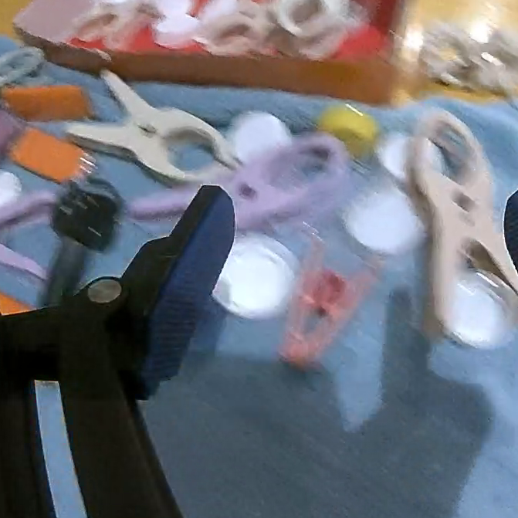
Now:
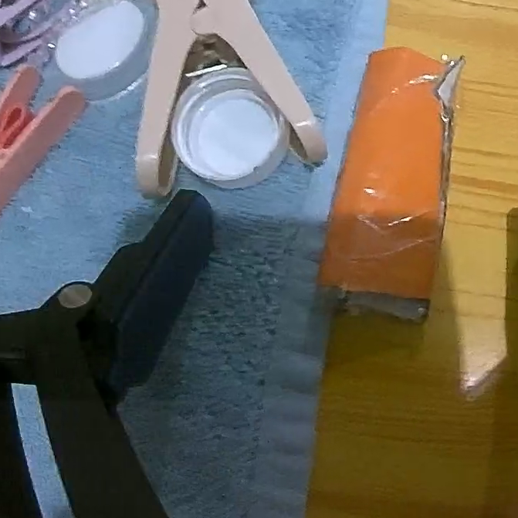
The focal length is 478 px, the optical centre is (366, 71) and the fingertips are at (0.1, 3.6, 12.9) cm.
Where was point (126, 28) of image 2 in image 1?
[405, 215]
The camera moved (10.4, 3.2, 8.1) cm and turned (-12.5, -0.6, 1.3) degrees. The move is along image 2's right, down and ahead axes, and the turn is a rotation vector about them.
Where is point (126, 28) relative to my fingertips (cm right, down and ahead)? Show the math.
Match in image 1: (405, 215)
Lens distortion: too large to triangulate
Estimated depth ≈ 14.6 cm
Right of the camera ≈ -8.0 cm
Down from the camera ≈ -1.4 cm
From the fingertips = (right, down, depth) - fingertips = (-8.0, -1.4, 14.6) - (0.1, 3.6, 12.9) = (-8.1, -5.0, 1.7) cm
Between the fingers? no
